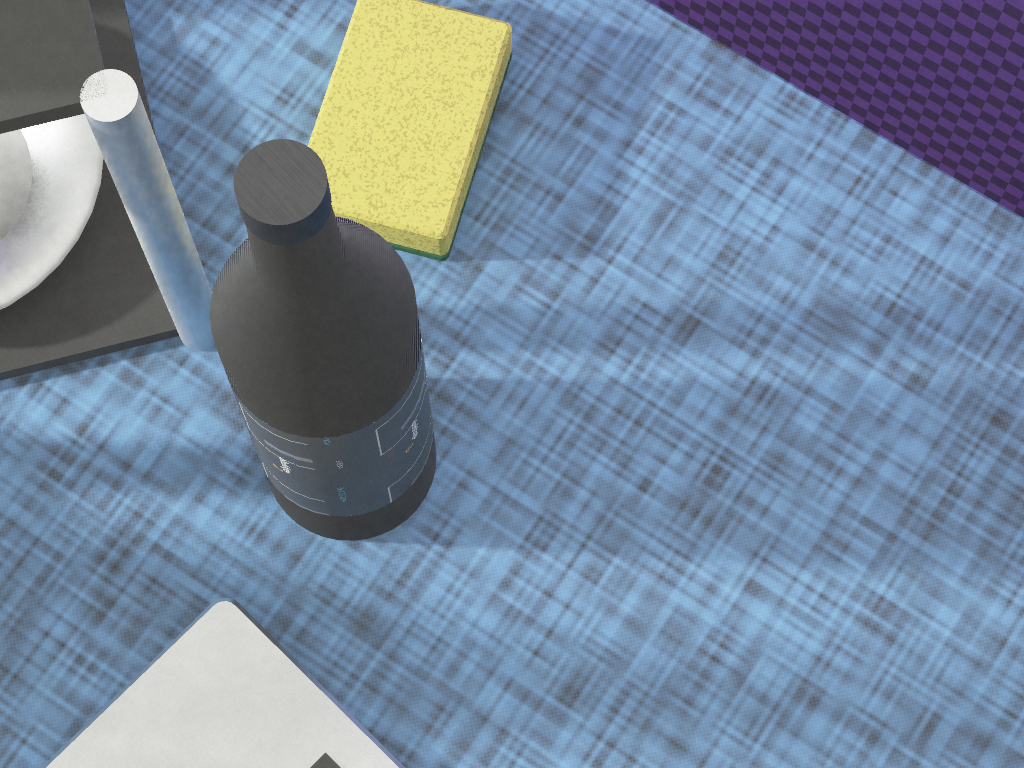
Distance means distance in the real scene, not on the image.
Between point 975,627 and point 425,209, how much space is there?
0.303 meters

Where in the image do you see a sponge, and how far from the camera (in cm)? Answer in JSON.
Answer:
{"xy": [410, 118], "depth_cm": 103.2}

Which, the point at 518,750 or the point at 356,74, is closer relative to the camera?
the point at 518,750

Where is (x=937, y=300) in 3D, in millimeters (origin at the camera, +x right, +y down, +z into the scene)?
(193, -38, 1032)

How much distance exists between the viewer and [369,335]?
2.652ft

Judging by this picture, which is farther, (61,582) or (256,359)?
(61,582)

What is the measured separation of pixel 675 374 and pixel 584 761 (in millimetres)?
179

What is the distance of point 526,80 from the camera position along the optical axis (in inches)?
42.12

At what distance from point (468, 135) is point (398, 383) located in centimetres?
21.7

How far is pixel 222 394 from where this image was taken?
102.1 cm

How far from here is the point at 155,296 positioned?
3.367ft

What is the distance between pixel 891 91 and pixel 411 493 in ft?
1.683

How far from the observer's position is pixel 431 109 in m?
1.033

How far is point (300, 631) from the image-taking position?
0.985 m

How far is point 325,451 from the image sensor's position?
0.872 meters

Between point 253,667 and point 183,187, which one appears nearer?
point 253,667

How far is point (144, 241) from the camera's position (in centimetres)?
90.8

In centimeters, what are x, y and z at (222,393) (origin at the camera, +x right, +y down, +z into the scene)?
(-13.0, 0.4, 102.1)
